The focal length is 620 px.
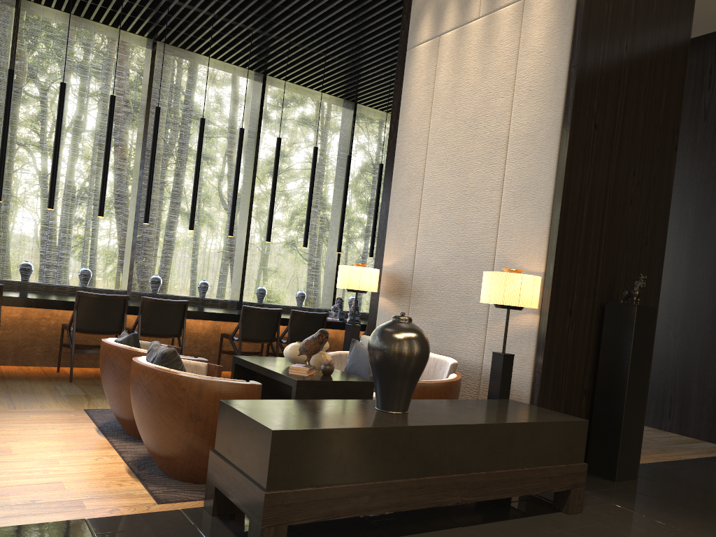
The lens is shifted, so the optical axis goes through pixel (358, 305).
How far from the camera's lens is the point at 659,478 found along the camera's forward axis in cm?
441

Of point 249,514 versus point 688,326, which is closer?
point 249,514

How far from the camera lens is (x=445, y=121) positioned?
5221 millimetres

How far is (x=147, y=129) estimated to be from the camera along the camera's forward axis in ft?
25.4

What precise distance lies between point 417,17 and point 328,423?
4420 mm

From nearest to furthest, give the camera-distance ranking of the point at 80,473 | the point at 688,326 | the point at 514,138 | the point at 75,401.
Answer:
the point at 80,473
the point at 514,138
the point at 75,401
the point at 688,326

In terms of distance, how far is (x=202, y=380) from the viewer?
10.2 ft

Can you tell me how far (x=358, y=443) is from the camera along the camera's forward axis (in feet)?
8.57

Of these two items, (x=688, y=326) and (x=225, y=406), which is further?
(x=688, y=326)

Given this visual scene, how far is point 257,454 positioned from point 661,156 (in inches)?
152

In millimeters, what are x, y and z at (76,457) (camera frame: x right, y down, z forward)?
(-1568, 850, 3449)

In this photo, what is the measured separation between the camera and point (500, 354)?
4053mm

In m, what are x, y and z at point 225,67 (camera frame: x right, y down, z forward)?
(-1.77, -3.18, 8.28)

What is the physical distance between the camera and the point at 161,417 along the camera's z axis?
10.3 ft

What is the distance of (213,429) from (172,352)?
0.45 metres

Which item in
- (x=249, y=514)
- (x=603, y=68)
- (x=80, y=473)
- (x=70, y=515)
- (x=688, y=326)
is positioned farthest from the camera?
(x=688, y=326)

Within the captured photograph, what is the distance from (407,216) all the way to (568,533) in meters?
3.18

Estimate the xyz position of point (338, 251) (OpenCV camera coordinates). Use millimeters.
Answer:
(-258, -696, 8013)

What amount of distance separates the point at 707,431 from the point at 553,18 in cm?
428

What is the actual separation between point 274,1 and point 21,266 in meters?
4.15

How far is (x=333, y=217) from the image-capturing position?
30.7ft

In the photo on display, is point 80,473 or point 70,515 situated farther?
point 80,473

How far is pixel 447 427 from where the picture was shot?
9.44 feet
